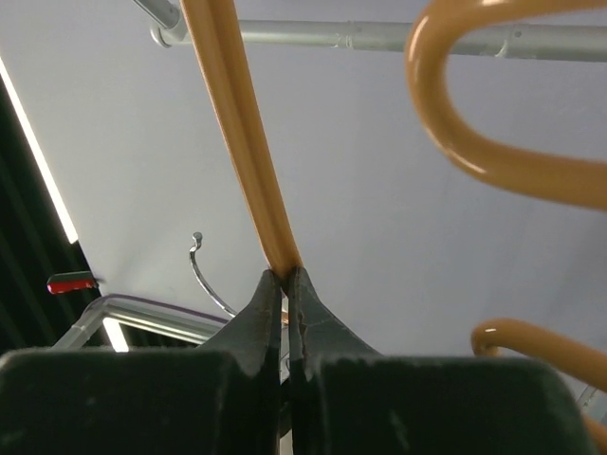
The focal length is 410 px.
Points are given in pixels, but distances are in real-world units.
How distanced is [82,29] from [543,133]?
1.869ft

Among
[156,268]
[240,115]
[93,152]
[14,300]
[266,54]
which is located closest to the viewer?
[240,115]

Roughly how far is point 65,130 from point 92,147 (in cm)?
4.8

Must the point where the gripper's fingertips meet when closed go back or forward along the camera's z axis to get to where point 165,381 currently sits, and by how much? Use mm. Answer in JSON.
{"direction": "back", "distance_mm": 116}

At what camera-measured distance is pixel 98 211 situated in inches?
28.57

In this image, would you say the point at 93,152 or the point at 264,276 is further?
the point at 93,152

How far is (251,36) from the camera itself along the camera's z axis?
349 millimetres

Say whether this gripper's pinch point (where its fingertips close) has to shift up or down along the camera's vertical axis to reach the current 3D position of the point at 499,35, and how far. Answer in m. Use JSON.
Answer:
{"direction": "up", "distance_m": 0.158}

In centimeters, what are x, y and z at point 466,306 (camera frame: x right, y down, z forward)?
(24.1, 11.8, 61.7)

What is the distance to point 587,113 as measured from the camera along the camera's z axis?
1.397 ft

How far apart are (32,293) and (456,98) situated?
7.685 ft

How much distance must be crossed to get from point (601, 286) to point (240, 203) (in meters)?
0.501

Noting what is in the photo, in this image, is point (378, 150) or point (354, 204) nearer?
point (378, 150)

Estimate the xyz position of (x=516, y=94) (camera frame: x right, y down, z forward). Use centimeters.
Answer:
(22.2, -13.9, 43.3)

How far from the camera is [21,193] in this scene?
6.417ft

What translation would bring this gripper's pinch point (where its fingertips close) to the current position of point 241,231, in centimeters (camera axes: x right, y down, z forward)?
(-9.4, -1.0, 50.6)

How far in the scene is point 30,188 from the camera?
6.558ft

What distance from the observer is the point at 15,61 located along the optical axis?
22.64 inches

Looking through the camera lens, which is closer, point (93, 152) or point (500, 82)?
point (500, 82)

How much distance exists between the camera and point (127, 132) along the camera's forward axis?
60.0 cm

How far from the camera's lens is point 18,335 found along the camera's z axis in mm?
2053

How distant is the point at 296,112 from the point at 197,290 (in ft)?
1.401

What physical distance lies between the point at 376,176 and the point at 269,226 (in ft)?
1.403

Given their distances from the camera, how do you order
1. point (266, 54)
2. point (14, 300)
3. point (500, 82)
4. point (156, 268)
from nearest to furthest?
point (500, 82) → point (266, 54) → point (156, 268) → point (14, 300)

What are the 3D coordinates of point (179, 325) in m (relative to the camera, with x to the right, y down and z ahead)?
(-0.255, 0.201, 0.832)

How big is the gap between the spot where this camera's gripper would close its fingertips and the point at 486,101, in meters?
0.390

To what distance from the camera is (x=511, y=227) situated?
0.522m
